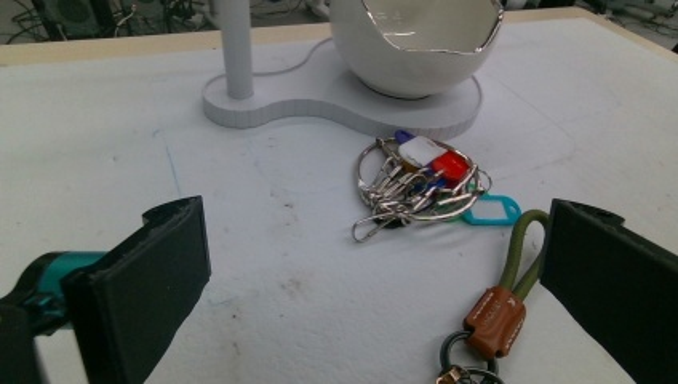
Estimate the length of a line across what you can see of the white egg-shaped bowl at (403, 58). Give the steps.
Real span ≈ 11.6 cm
Edge pixels: (338, 49), (491, 49)
Apparent span = 491 - 338 = 153 px
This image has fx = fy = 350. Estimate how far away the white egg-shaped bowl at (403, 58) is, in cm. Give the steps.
Distance = focal length * real span / apparent span = 350 * 11.6 / 153 = 26.5 cm
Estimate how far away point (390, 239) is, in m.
0.216
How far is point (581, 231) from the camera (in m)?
0.080
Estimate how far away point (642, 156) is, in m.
0.318
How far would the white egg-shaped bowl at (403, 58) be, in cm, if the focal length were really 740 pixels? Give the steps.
Distance = focal length * real span / apparent span = 740 * 11.6 / 153 = 56.1 cm
